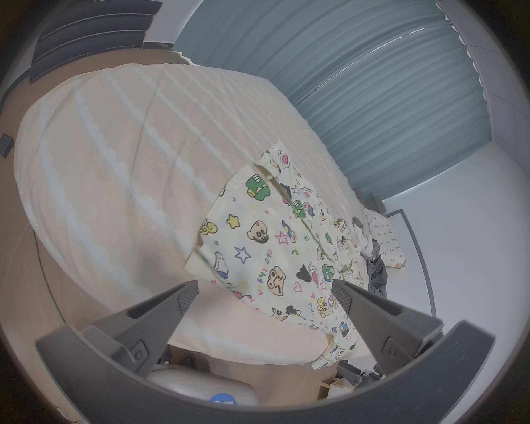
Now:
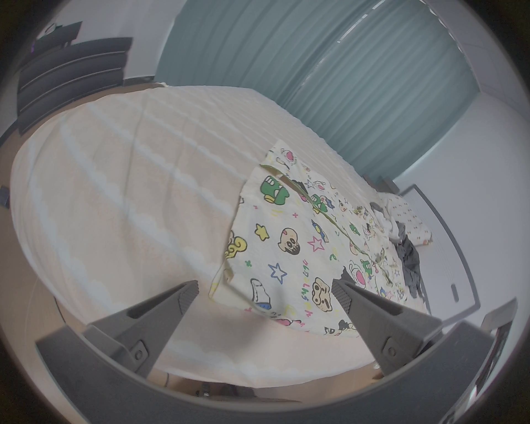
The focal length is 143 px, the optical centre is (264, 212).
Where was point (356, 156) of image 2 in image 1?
[353, 169]
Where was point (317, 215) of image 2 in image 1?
[295, 218]
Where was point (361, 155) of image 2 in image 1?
[358, 168]
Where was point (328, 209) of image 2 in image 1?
[307, 216]
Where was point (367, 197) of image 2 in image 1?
[352, 211]
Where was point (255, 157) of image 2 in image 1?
[252, 155]
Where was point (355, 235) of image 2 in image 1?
[328, 244]
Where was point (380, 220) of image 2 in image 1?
[358, 236]
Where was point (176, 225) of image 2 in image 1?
[171, 208]
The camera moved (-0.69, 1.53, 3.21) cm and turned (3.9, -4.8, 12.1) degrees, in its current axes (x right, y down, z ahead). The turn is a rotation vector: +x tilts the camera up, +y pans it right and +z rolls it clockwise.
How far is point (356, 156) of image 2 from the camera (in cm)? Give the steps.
Match in image 1: (353, 169)
Lens distortion: too large to triangulate
Depth ~ 144.1 cm
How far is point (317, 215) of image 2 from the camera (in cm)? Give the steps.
Match in image 1: (295, 218)
Lens distortion: small
With the camera's turn undone = (295, 218) rotated by (-3.9, 4.8, -12.1) degrees = (309, 220)
Parallax in x = 309 - 317 = -8 px, too small to triangulate
Depth ~ 28.7 cm
